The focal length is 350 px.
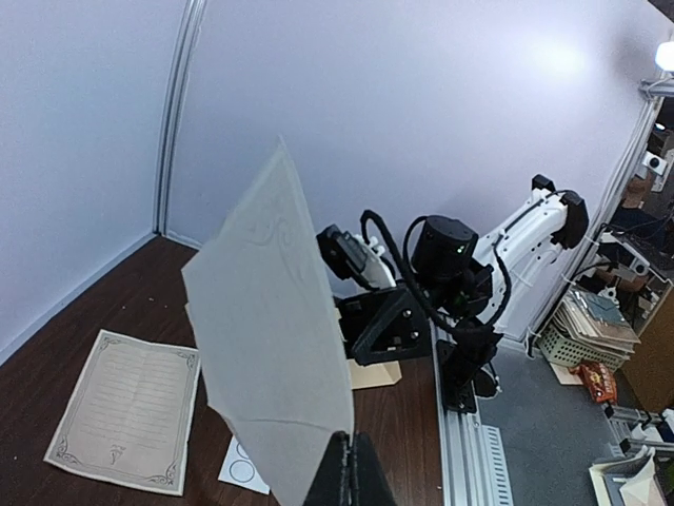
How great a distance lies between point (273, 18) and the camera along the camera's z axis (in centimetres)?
60.6

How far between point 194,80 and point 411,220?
1.928 feet

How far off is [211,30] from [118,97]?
0.858ft

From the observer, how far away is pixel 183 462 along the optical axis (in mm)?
373

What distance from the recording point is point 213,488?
1.176ft

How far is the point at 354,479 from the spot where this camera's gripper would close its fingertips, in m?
0.03

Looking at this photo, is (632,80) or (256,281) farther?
(632,80)

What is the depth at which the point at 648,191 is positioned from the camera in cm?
60.7

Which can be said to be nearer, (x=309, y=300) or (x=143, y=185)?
(x=309, y=300)

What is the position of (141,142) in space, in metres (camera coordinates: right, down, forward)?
(-0.444, -0.261, 0.653)

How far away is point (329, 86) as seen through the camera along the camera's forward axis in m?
0.66

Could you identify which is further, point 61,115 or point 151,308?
point 151,308

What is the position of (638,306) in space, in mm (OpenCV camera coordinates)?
(3216, 468, 2975)

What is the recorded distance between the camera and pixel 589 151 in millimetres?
633

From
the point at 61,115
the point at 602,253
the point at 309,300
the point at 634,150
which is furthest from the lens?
the point at 602,253

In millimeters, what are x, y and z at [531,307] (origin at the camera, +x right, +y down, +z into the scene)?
(472, 111, 819)

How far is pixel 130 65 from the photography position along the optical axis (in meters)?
0.51

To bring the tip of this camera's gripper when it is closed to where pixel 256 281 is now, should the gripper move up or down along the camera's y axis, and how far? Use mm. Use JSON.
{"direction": "up", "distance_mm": 47}

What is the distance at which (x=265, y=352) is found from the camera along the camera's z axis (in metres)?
0.12

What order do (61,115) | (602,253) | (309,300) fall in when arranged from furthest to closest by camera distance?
(602,253) → (61,115) → (309,300)

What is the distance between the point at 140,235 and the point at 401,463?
2.484 ft

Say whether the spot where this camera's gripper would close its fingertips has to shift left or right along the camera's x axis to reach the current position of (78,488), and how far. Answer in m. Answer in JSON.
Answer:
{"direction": "left", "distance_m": 0.321}

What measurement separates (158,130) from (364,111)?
470 millimetres

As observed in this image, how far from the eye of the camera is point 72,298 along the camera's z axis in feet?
1.72

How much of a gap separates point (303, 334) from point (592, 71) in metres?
0.82

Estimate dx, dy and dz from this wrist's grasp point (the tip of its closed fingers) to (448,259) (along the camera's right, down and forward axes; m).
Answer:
(0.111, -0.057, 0.286)

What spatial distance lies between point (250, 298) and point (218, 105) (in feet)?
2.38
